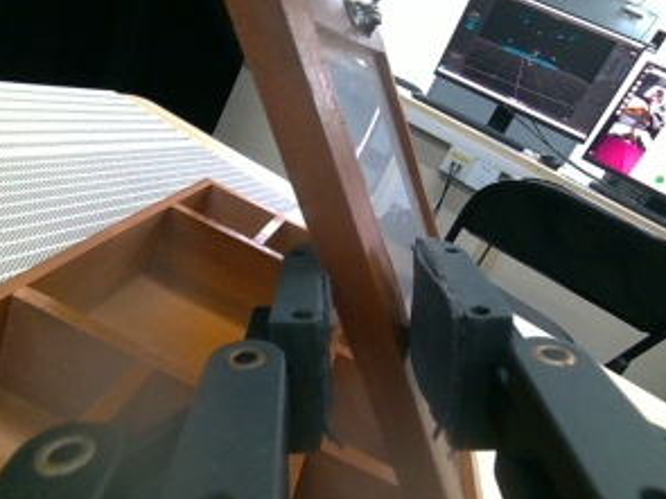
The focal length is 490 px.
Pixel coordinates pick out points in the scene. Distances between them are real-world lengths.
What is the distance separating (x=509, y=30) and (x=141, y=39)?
1.25 m

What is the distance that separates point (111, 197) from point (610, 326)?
57.89 inches

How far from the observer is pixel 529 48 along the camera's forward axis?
173.6 centimetres

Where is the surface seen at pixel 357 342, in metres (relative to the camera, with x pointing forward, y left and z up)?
(0.095, -0.005, -0.018)

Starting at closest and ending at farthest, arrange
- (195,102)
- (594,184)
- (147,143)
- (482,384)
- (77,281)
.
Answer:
(482,384), (77,281), (147,143), (195,102), (594,184)

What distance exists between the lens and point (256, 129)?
1747 mm

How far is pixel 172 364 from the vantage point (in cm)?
18.8

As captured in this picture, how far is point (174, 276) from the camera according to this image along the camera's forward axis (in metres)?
0.32

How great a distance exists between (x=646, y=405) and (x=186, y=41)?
4.560ft

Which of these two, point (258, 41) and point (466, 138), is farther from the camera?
point (466, 138)

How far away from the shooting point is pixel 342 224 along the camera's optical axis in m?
0.09

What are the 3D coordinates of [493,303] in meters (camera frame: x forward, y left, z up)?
(0.079, -0.026, -0.009)

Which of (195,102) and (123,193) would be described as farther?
(195,102)

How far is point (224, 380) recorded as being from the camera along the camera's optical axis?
0.06 m

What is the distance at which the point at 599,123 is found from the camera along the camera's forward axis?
163.2 centimetres

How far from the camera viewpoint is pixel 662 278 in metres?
0.85

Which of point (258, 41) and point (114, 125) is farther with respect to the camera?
point (114, 125)

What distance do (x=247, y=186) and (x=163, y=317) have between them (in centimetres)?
27.1

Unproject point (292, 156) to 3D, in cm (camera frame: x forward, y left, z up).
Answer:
(8.7, 0.7, 1.6)

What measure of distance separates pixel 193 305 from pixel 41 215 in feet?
0.40

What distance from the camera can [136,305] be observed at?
28.3 cm

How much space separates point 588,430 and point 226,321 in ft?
0.89

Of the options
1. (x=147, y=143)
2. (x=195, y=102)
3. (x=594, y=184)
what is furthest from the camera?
(x=594, y=184)
